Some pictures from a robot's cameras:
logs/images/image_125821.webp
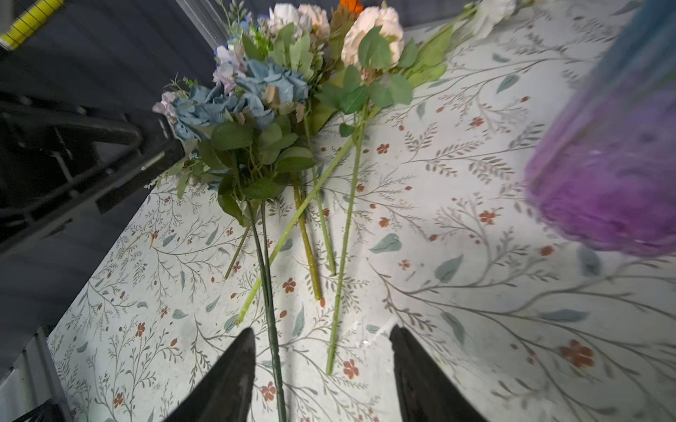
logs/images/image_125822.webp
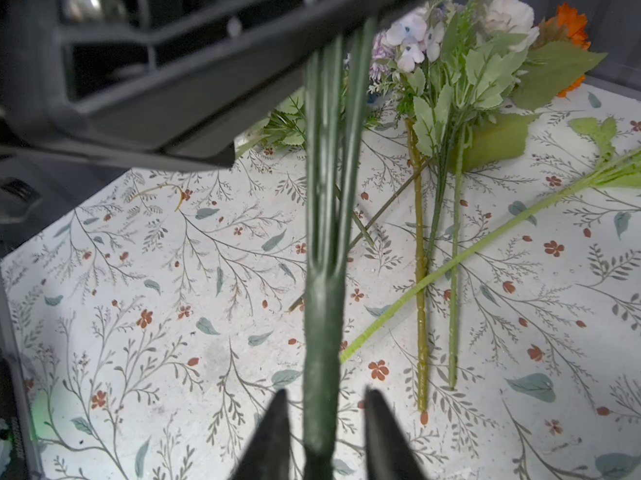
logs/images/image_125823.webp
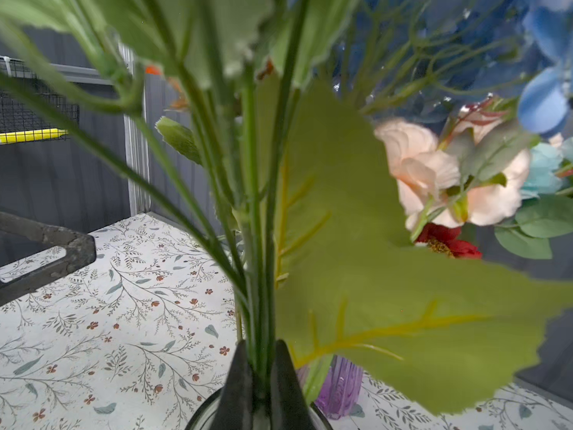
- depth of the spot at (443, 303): 9 centimeters.
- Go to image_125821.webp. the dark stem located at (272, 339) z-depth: 23 centimeters.
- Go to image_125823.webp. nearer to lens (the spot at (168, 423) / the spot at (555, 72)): The spot at (555, 72).
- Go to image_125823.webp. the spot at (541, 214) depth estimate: 24 centimeters.
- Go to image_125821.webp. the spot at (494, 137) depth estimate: 26 centimeters.
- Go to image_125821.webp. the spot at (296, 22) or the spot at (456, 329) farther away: The spot at (296, 22).
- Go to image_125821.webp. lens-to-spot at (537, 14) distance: 31 centimeters.
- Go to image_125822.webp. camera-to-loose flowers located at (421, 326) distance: 29 centimeters.
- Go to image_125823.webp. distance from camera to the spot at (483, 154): 16 centimeters.
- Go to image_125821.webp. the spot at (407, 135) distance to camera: 31 centimeters.
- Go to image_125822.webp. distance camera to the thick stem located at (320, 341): 7 centimeters.
